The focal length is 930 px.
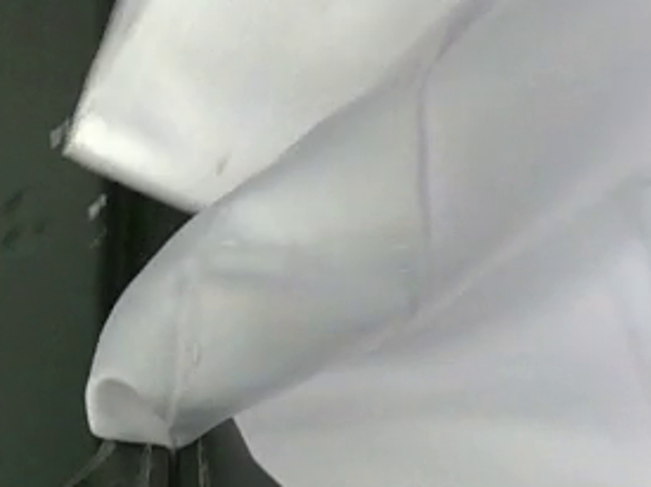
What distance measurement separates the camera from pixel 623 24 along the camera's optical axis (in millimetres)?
156

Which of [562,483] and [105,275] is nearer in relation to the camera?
[105,275]

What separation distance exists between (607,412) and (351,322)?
0.06m

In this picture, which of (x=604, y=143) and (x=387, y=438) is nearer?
(x=604, y=143)

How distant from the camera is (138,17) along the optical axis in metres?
0.15

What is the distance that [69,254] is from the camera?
16.6 centimetres

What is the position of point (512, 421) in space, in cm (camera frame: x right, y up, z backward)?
(3.6, -3.6, -18.9)

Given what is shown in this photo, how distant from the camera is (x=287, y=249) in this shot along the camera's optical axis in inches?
6.20

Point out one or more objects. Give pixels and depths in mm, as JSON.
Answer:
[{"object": "white shirt", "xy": [574, 301], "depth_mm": 179}]

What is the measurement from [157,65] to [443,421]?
0.09 metres

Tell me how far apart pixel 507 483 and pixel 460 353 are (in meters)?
0.03

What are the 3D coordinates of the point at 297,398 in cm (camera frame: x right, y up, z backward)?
(-0.6, -3.1, -18.6)

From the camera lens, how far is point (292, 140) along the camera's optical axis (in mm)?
161

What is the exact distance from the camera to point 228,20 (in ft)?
0.50

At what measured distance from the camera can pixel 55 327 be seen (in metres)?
0.17

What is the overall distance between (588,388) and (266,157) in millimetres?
78

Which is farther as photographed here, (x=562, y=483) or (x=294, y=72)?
(x=562, y=483)

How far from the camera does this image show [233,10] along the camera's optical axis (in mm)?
152
